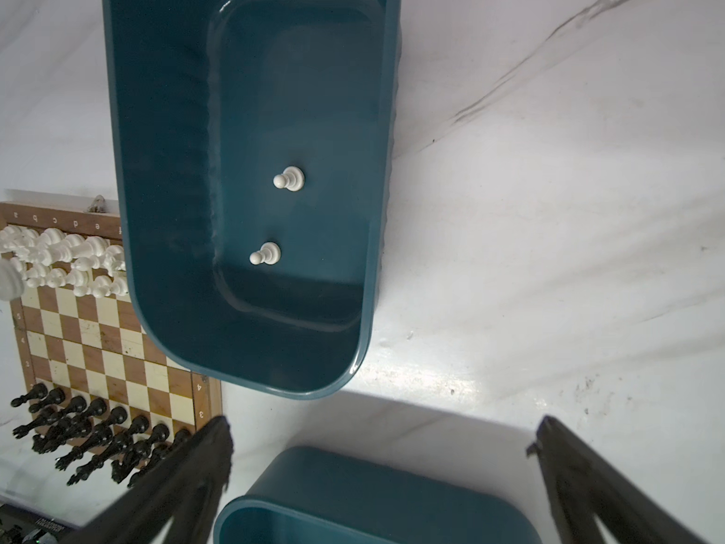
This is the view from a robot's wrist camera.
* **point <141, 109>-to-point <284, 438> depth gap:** 10.3 centimetres
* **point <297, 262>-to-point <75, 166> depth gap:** 5.4 centimetres
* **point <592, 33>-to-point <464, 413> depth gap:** 7.5 centimetres
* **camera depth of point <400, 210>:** 21.1 centimetres
